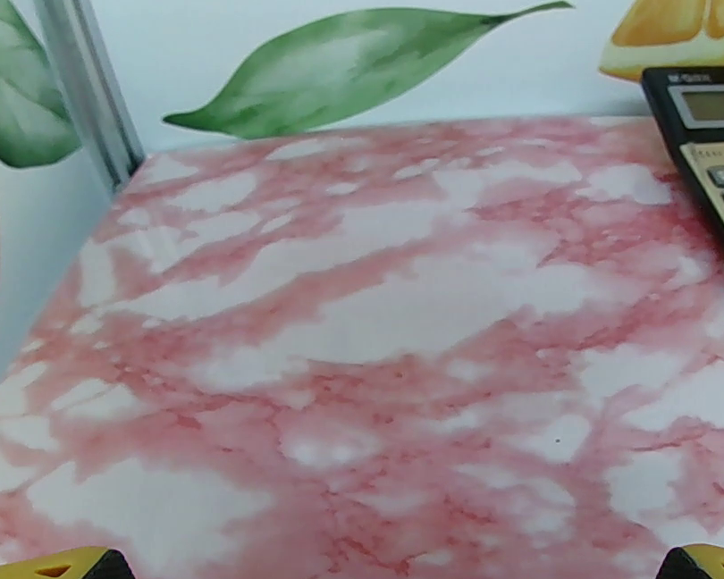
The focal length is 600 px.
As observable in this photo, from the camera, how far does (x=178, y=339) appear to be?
0.913 ft

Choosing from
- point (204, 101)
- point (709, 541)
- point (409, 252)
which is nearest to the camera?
point (709, 541)

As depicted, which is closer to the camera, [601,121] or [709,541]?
[709,541]

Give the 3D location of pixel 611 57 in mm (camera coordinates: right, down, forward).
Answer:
(171, -161, 368)

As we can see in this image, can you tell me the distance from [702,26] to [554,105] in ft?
0.418

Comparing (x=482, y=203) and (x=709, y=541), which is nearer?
(x=709, y=541)

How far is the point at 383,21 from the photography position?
0.384 meters

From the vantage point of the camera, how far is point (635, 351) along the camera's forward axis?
223mm

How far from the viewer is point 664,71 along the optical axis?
12.17 inches

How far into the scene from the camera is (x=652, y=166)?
315 mm

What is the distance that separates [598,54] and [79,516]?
40.7 cm

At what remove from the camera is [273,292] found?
29.0 centimetres

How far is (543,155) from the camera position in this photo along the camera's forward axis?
34.0 centimetres

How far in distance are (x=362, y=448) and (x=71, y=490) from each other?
12.5 centimetres

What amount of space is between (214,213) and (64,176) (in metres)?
0.160

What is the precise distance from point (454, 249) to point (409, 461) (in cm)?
11.7

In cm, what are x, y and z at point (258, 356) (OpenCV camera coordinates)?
(-4.5, 2.9, 26.0)

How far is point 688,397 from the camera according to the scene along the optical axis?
20.2 cm

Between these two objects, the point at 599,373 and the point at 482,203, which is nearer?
the point at 599,373

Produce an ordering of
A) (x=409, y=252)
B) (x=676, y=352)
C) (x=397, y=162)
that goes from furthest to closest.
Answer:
(x=397, y=162), (x=409, y=252), (x=676, y=352)

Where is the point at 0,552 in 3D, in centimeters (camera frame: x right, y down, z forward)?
(-15.4, 11.0, 20.0)

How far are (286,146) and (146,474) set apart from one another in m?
0.251

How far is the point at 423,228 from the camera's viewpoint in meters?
0.306
